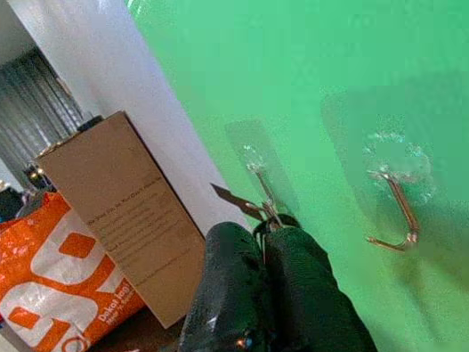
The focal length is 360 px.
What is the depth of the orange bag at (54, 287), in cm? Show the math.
Actual span ≈ 32.1 cm
Edges: (4, 222), (95, 341)
Apparent span = √((95 - 4)² + (341 - 222)²) = 150 px
Distance = focal length · actual span / apparent span = 360 · 32.1 / 150 = 77.0 cm
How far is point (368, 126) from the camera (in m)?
0.106
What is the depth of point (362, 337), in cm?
6.5
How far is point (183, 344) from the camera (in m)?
0.065
